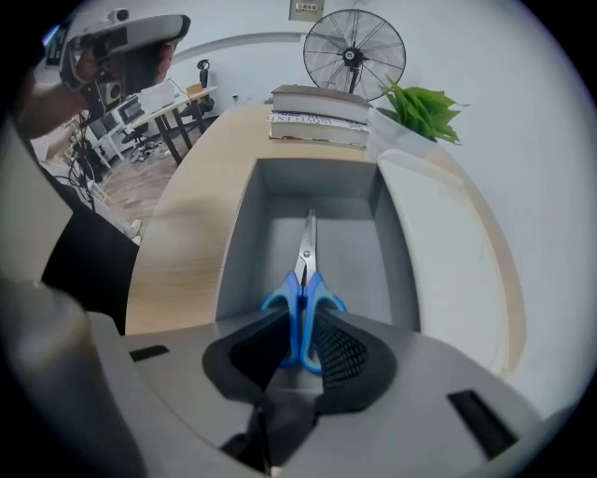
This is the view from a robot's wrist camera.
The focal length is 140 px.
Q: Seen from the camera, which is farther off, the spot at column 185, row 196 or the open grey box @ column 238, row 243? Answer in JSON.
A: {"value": "spot at column 185, row 196"}
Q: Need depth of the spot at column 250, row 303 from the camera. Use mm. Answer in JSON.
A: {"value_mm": 116}
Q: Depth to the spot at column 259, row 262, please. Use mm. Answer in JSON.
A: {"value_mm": 132}
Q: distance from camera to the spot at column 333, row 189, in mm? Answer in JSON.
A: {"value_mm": 160}
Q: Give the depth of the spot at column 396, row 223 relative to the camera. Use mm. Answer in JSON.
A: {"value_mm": 111}
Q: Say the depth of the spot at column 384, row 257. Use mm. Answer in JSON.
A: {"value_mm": 134}
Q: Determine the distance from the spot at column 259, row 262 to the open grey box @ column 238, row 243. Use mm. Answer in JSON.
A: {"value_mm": 40}
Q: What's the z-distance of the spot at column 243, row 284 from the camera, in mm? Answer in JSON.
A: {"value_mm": 106}
